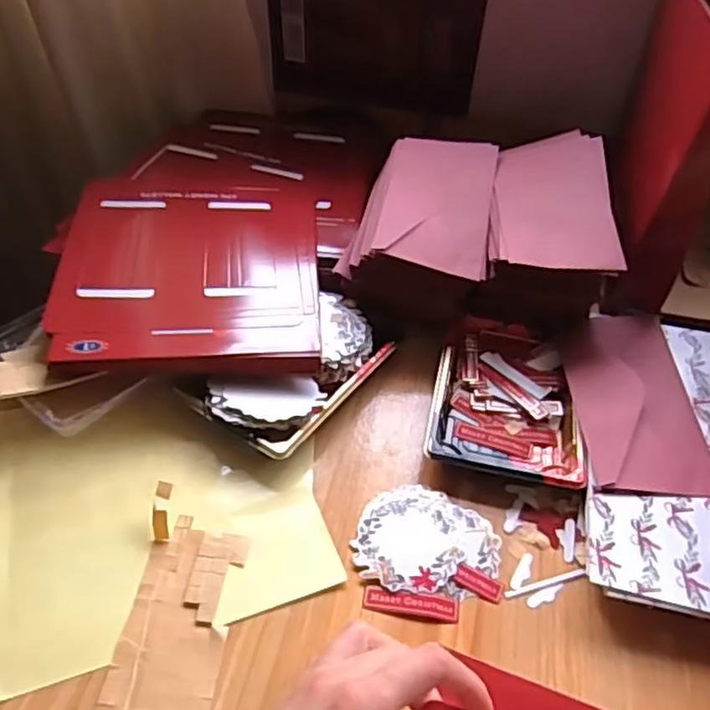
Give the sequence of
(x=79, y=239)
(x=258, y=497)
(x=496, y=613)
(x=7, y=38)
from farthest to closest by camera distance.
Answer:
1. (x=7, y=38)
2. (x=79, y=239)
3. (x=258, y=497)
4. (x=496, y=613)

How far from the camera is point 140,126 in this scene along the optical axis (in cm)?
79.7

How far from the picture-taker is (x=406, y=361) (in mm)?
553

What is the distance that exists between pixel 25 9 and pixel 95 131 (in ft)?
0.452

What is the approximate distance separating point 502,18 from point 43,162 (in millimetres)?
558

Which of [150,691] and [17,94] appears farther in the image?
[17,94]

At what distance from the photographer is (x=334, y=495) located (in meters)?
0.467

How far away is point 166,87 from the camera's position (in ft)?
2.566

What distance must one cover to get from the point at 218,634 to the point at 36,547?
0.136m

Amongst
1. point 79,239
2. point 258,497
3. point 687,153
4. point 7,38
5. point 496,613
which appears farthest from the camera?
point 7,38

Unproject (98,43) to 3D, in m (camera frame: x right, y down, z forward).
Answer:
(-0.284, -0.344, 0.737)

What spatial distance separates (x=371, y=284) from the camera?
0.587 m

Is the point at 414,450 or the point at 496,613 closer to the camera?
the point at 496,613

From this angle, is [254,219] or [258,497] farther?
[254,219]

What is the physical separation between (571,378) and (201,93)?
1.813 ft

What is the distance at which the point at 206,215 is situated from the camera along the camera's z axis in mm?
627

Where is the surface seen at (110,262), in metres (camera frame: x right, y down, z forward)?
(-0.204, -0.077, 0.556)

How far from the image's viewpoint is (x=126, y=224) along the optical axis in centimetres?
59.9

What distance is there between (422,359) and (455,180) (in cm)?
17.8

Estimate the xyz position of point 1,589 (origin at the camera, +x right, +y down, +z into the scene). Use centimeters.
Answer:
(-21.5, 14.2, 40.4)

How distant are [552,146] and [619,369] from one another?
0.777 feet

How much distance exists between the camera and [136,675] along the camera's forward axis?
0.374 meters

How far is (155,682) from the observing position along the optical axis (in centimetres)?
37.1
